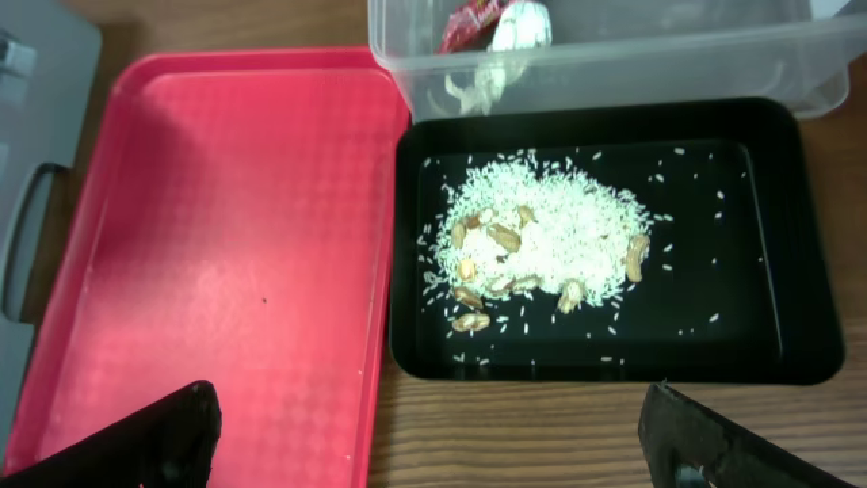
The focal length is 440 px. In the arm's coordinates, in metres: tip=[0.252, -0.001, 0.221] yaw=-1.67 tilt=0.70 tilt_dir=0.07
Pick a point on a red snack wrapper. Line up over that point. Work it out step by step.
Red snack wrapper: at (470, 25)
Going straight down, the gripper lands at: (474, 373)
Gap right in the image ≈ 0.003 m
Gap up in the image ≈ 0.281 m
Image right, in the arm's axes = (cos(yaw), sin(yaw)) = (cos(-1.67), sin(-1.67)) = (-0.099, -0.995)
Image up, in the arm's axes = (-sin(yaw), cos(yaw)) = (0.995, -0.099)
Move = gap right × image right + gap up × image up = 0.003 × (-0.099, -0.995) + 0.281 × (0.995, -0.099) = (0.279, -0.031) m
New position = tip + move = (0.252, -0.001) + (0.279, -0.031) = (0.531, -0.032) m
Distance to move = √(0.279² + (-0.031)²) = 0.281 m
Lined up to begin with (within 0.02 m)? 0.281 ≥ 0.02, so no
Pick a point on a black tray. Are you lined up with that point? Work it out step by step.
Black tray: at (772, 343)
Going straight down, the gripper lands at: (474, 373)
Gap right in the image ≈ 0.199 m
Gap up in the image ≈ 0.021 m
Image right, in the arm's axes = (cos(yaw), sin(yaw)) = (cos(-1.67), sin(-1.67)) = (-0.099, -0.995)
Image up, in the arm's axes = (-sin(yaw), cos(yaw)) = (0.995, -0.099)
Move = gap right × image right + gap up × image up = 0.199 × (-0.099, -0.995) + 0.021 × (0.995, -0.099) = (0.001, -0.200) m
New position = tip + move = (0.252, -0.001) + (0.001, -0.200) = (0.253, -0.201) m
Distance to move = √(0.001² + (-0.200)²) = 0.200 m
Lined up (within 0.02 m)? 0.200 ≥ 0.02, so no
